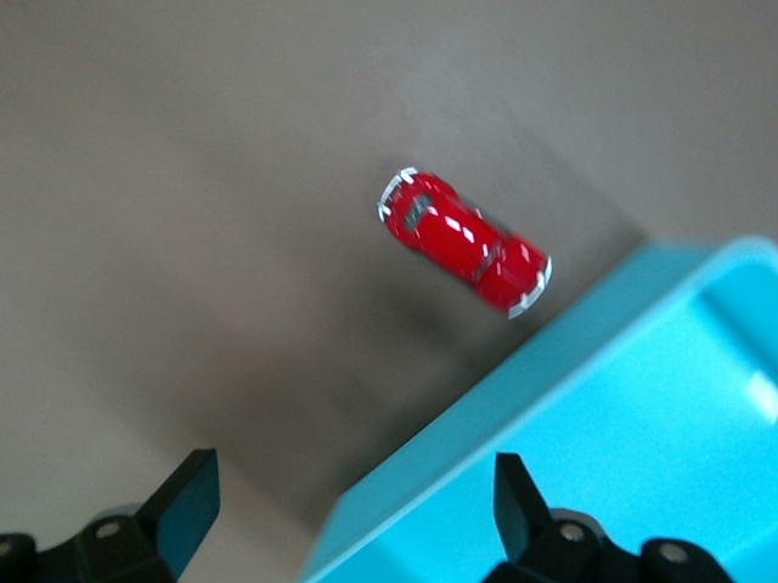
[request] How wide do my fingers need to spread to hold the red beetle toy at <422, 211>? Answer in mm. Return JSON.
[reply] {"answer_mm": 44}
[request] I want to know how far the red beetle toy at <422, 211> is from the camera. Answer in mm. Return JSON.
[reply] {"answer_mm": 293}
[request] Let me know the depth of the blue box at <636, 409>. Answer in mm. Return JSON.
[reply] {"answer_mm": 328}
